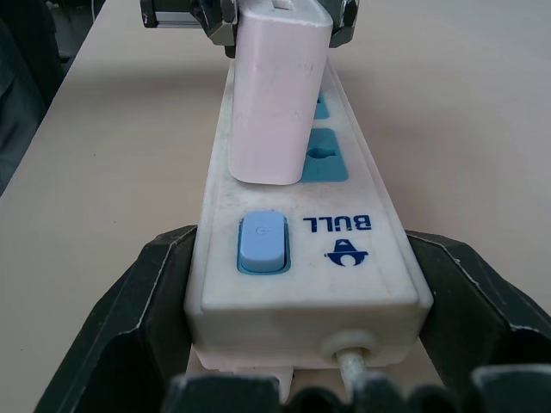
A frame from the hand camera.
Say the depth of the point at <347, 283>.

7.5 cm

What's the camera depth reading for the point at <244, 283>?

7.5 cm

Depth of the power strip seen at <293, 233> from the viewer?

8.6 cm

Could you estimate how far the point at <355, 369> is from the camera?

7.6 cm

